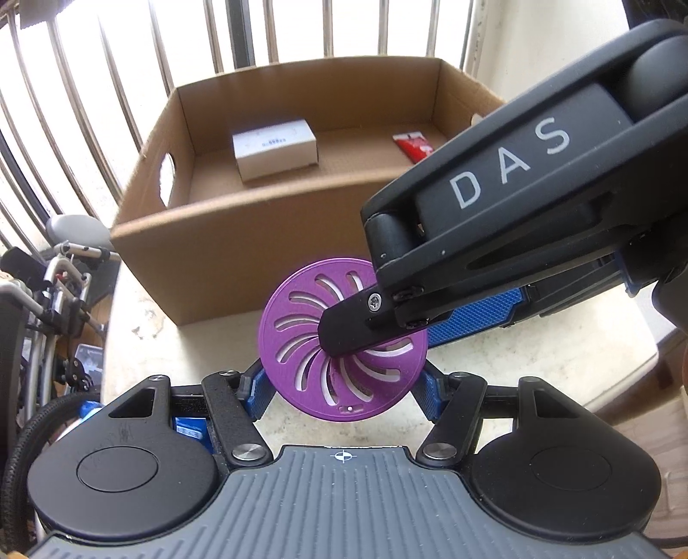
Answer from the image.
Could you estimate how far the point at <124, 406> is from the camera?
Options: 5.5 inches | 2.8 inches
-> 2.8 inches
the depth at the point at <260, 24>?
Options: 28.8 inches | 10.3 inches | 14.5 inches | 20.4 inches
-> 20.4 inches
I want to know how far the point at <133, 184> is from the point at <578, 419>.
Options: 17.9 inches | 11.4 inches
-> 11.4 inches
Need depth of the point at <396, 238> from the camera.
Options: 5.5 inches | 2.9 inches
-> 2.9 inches
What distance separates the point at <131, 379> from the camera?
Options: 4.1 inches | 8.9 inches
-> 8.9 inches
